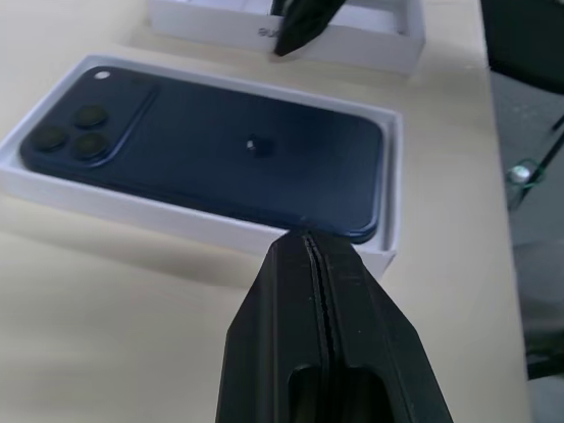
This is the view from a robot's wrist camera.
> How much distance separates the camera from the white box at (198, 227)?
approx. 160 mm
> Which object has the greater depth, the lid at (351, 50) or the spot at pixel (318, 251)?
the lid at (351, 50)
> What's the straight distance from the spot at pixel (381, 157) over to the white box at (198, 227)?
approx. 92 mm
